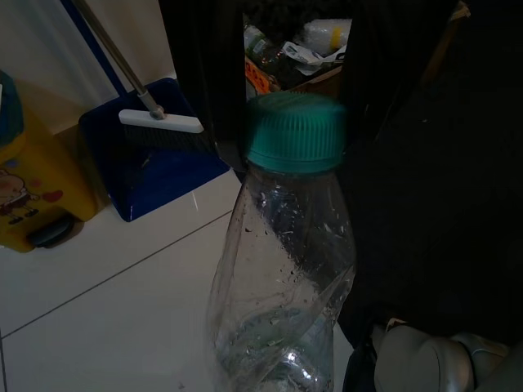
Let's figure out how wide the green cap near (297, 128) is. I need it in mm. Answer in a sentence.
A gripper closing on the green cap near (297, 128) needs an opening of about 26 millimeters.

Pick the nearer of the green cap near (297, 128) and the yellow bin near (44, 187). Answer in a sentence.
Weighing the green cap near (297, 128) against the yellow bin near (44, 187) for camera distance, the nearer is the green cap.

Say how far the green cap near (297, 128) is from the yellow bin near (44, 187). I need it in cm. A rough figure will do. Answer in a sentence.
The straight-line distance between the green cap near (297, 128) and the yellow bin near (44, 187) is 65 centimeters.

